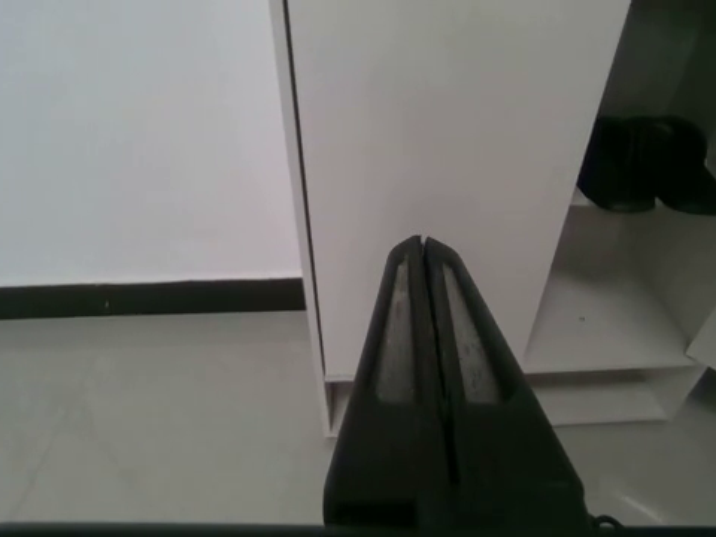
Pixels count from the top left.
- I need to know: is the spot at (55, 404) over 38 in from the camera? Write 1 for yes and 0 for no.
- 0
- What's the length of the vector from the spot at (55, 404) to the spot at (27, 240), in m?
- About 0.255 m apart.
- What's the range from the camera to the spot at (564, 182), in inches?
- Maybe 16.7 in.
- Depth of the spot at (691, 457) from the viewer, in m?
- 0.655 m or so.
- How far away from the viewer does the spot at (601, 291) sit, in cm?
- 69.2 cm, roughly.
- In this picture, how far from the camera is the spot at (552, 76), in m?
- The spot at (552, 76) sits about 0.364 m away.
